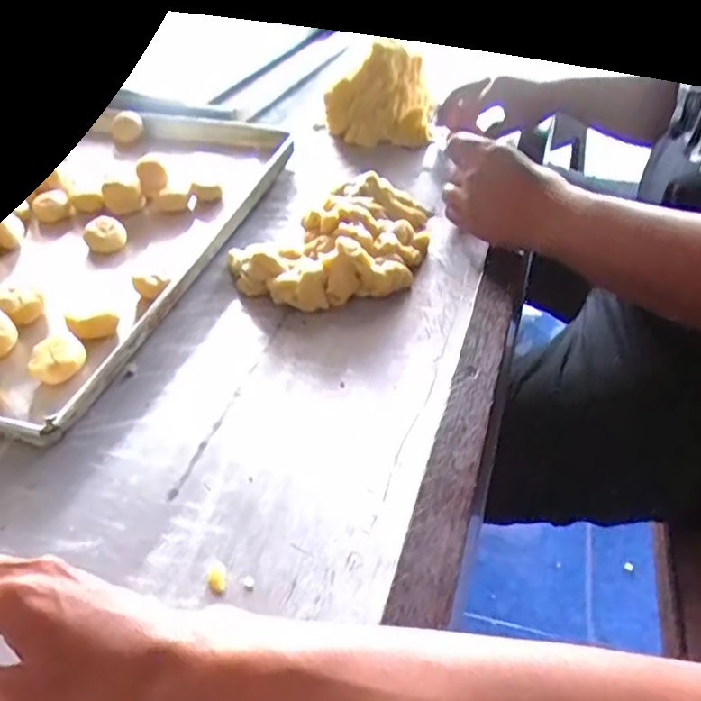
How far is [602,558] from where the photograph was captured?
1.09m

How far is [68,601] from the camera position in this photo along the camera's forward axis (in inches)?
11.44

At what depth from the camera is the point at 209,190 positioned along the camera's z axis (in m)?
0.68

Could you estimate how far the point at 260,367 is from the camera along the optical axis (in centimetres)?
50.1

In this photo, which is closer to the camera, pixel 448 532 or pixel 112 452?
pixel 448 532

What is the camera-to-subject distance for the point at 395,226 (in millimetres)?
612

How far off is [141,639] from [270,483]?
0.14 meters

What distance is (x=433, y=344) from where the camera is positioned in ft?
1.69

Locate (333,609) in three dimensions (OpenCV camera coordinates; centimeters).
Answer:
(-0.9, 14.2, 35.2)

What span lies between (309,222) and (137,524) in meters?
0.34

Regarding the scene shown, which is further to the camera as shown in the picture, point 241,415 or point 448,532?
point 241,415

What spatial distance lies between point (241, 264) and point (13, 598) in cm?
35.2

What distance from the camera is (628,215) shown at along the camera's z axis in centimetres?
52.2

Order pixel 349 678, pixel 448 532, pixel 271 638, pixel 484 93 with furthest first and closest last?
1. pixel 484 93
2. pixel 448 532
3. pixel 271 638
4. pixel 349 678

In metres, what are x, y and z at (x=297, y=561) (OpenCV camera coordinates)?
(-0.031, 0.124, 0.374)

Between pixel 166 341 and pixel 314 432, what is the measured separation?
0.532 feet

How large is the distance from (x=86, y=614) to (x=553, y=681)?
0.669 feet

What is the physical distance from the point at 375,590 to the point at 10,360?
0.35 meters

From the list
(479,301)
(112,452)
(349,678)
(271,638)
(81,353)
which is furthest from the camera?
(479,301)

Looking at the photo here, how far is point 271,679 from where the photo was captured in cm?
27.8

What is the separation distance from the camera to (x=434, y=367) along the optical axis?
0.49m

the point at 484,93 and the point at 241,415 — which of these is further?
the point at 484,93

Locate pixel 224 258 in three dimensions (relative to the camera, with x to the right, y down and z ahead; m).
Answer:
(-0.121, -0.089, 0.618)
